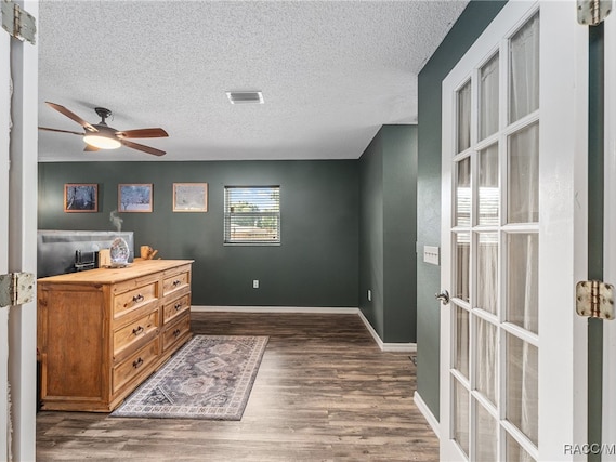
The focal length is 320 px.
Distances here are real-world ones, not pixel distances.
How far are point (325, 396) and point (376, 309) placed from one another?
162cm

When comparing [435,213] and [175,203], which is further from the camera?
[175,203]

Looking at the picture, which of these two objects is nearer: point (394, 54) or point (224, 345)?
point (394, 54)

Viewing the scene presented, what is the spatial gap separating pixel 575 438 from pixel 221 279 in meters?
4.61

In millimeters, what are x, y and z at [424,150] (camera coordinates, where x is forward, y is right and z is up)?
(2190, 794, 547)

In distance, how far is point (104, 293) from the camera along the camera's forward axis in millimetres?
2111

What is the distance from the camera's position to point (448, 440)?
1.56 meters

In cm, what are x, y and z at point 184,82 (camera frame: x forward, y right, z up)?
(238, -95, 113)

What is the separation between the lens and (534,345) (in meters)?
1.05

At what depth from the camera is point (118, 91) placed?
2.52 metres

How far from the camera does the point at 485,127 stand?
4.39 ft

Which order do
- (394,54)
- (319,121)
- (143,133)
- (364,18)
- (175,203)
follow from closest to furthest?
(364,18)
(394,54)
(143,133)
(319,121)
(175,203)

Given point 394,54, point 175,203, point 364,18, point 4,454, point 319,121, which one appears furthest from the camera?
point 175,203

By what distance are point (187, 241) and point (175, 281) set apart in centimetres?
180

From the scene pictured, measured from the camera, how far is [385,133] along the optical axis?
345cm

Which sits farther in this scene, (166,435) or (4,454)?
(166,435)

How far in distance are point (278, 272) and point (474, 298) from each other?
12.5 feet

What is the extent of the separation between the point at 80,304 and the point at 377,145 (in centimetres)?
325

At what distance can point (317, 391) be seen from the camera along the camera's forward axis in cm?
246

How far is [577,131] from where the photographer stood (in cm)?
85

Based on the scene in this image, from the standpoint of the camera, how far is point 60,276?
7.15 ft

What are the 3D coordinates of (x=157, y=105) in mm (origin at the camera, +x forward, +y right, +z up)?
(2815, -1369, 1139)

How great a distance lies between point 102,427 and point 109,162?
4.26 metres
